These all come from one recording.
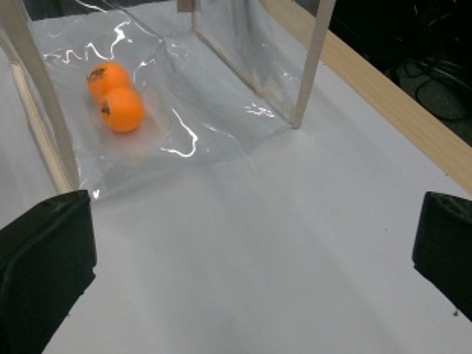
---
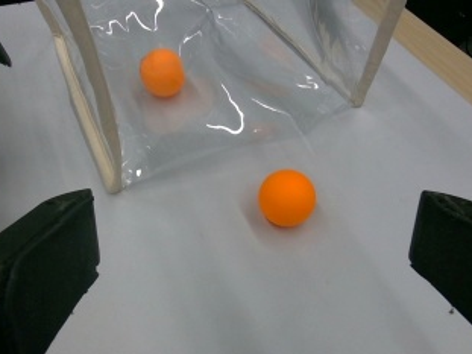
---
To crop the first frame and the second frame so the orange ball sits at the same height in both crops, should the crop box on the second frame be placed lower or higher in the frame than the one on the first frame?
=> lower
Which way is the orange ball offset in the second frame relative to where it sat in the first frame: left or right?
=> right
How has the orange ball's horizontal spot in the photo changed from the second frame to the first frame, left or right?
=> left
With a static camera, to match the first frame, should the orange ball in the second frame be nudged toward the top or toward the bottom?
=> toward the top
